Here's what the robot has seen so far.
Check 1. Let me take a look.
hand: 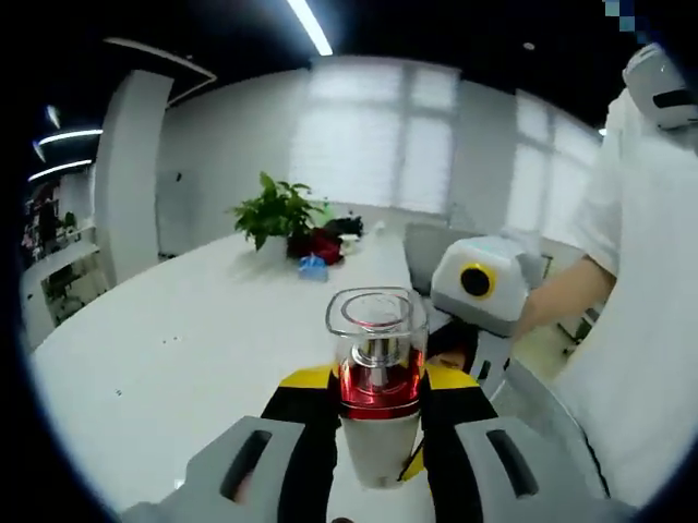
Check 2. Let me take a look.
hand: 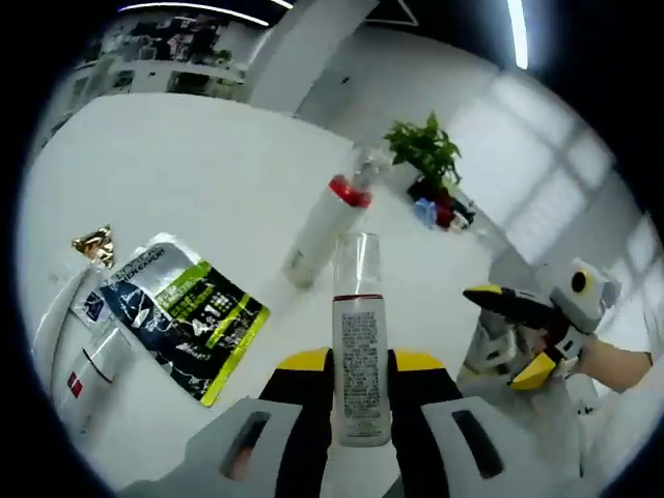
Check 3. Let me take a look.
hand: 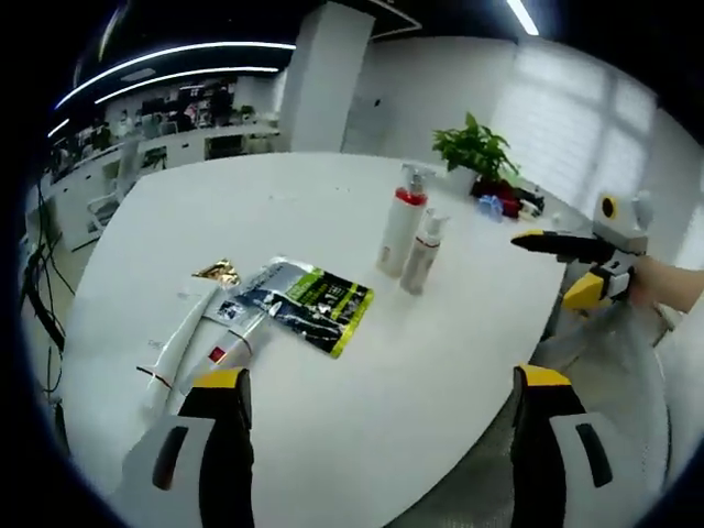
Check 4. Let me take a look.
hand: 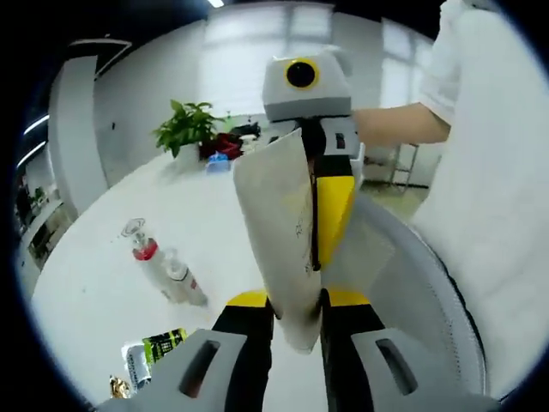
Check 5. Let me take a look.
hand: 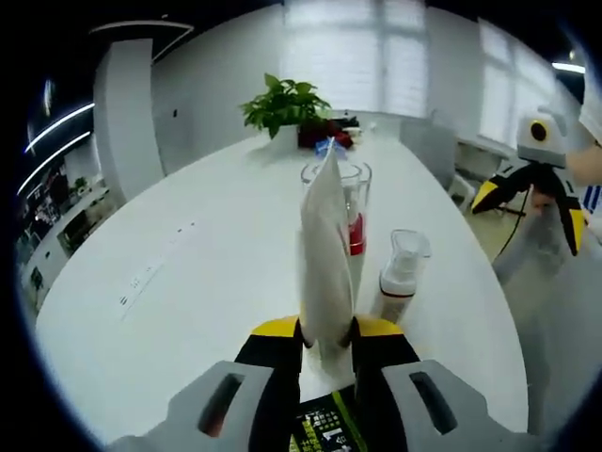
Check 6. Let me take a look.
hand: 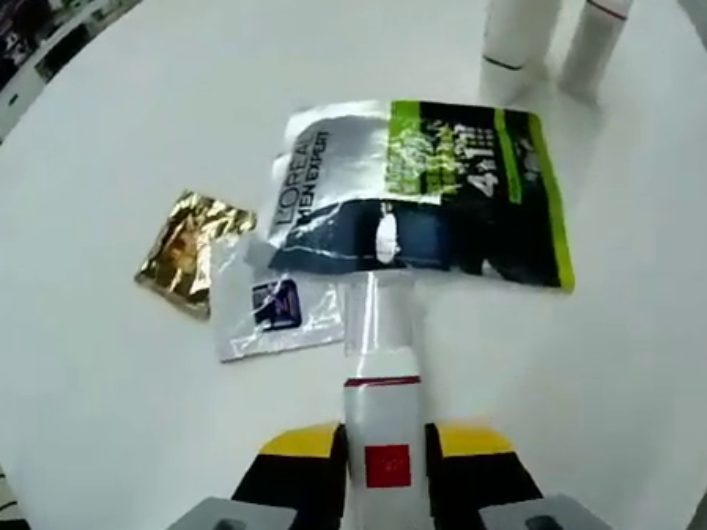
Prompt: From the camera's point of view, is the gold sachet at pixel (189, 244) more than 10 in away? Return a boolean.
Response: False

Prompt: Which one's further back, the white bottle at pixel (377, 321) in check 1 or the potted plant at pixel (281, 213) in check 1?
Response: The more distant is the potted plant.

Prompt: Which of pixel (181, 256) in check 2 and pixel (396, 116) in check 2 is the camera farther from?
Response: Farther: pixel (396, 116) in check 2

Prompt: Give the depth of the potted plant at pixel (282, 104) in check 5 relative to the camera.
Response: Around 27.9 in.

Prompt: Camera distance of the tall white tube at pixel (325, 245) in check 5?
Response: Maybe 3.1 in.

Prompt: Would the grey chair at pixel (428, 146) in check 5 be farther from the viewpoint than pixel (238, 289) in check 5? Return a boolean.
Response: True

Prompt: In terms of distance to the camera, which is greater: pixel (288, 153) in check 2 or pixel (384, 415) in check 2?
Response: The more distant is pixel (288, 153) in check 2.

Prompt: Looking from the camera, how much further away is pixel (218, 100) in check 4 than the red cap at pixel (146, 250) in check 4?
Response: 62.6 in.

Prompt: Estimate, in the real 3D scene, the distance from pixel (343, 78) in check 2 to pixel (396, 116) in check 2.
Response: Roughly 43.8 in.

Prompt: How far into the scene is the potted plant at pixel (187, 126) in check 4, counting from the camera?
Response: 29.0 in or so.

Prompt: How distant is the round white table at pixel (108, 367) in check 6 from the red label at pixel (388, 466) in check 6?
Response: Around 6.6 in.

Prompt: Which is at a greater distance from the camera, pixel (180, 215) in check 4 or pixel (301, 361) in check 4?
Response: Pixel (180, 215) in check 4, it's more distant.

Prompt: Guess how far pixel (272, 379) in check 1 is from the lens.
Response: 14.5 in, roughly.

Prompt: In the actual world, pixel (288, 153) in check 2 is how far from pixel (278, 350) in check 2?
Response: Estimated: 20.4 in.

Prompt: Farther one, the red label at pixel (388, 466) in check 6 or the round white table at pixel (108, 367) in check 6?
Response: The round white table lies farther out.

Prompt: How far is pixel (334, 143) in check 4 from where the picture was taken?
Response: Estimated at 5.2 in.

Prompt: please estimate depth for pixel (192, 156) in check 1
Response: About 76.5 in from the camera.

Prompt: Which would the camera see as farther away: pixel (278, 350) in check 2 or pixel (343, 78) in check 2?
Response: Pixel (343, 78) in check 2 is farther.

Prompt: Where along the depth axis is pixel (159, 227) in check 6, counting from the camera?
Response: I'd say 7.1 in.

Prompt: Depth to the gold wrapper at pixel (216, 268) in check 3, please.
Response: The depth is 10.9 in.

